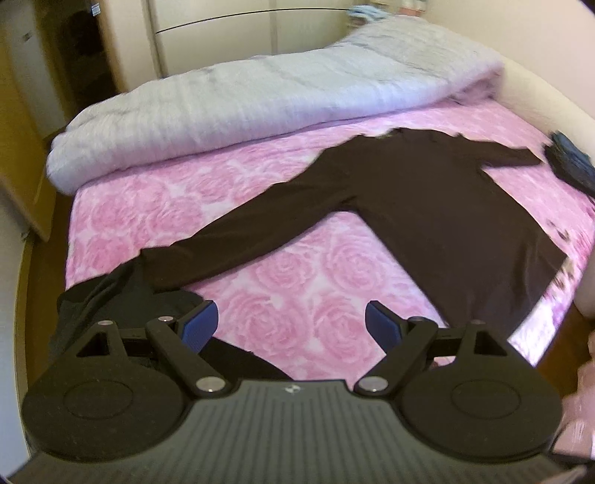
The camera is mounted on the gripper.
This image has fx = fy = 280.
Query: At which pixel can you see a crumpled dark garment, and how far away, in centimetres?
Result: (111, 298), 37.3 cm
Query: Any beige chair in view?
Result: No.
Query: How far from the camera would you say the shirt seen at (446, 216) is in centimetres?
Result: 55.3 cm.
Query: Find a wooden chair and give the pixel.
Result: Not visible.
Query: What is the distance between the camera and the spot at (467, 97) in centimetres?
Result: 89.4 cm.
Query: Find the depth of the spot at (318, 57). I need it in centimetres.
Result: 90.5 cm.
